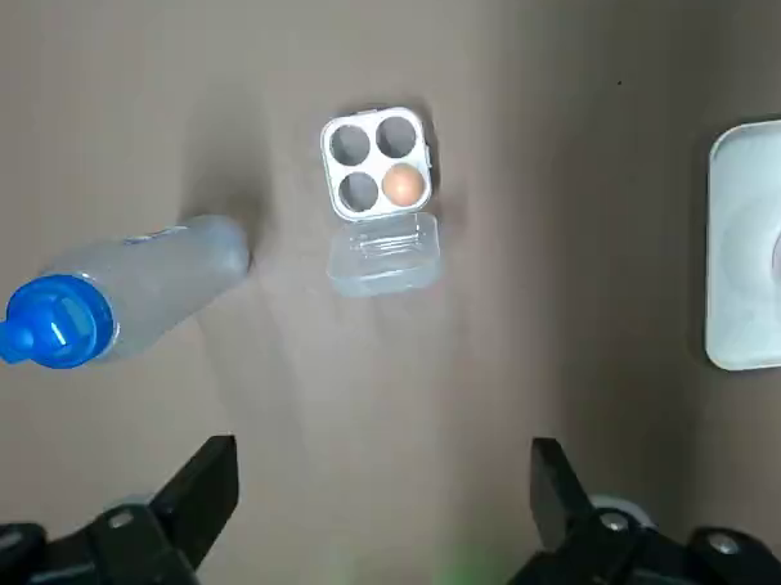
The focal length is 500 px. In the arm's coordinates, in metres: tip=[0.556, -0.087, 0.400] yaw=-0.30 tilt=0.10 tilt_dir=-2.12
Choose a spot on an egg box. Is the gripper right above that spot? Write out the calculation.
Egg box: at (387, 250)
Going straight down, the gripper lands at: (417, 271)
Error right in the picture ~ -0.032 m
Error up in the picture ~ 0.007 m
Picture right, in the arm's axes = (cos(yaw), sin(yaw)) = (cos(-0.30), sin(-0.30)) = (0.955, -0.296)
Picture up, in the arm's axes = (-sin(yaw), cos(yaw)) = (0.296, 0.955)
Move = error right * picture right + error up * picture up = -0.032 * (0.955, -0.296) + 0.007 * (0.296, 0.955) = (-0.028, 0.016) m
Goal = tip + move = (0.556, -0.087) + (-0.028, 0.016) = (0.528, -0.071) m
Distance to move = sqrt((-0.028)**2 + 0.016**2) = 0.032 m
Lined up (within 0.02 m)? 0.032 >= 0.02, so no
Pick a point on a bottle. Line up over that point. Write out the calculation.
Bottle: at (107, 298)
Going straight down, the gripper lands at: (417, 271)
Error right in the picture ~ -0.206 m
Error up in the picture ~ 0.002 m
Picture right, in the arm's axes = (cos(yaw), sin(yaw)) = (cos(-0.30), sin(-0.30)) = (0.955, -0.296)
Picture up, in the arm's axes = (-sin(yaw), cos(yaw)) = (0.296, 0.955)
Move = error right * picture right + error up * picture up = -0.206 * (0.955, -0.296) + 0.002 * (0.296, 0.955) = (-0.196, 0.063) m
Goal = tip + move = (0.556, -0.087) + (-0.196, 0.063) = (0.360, -0.024) m
Distance to move = sqrt((-0.196)**2 + 0.063**2) = 0.206 m
Lined up to begin with (within 0.02 m)? 0.206 >= 0.02, so no
